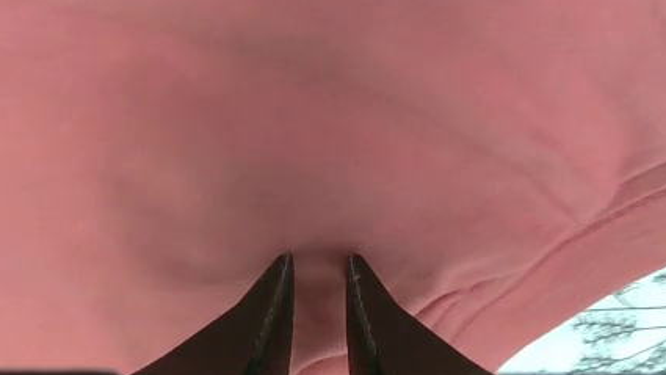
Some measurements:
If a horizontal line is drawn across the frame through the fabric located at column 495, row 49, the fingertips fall below it.
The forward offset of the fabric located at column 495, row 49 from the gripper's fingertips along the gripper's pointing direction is 1.9 cm.
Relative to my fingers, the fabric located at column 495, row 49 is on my right.
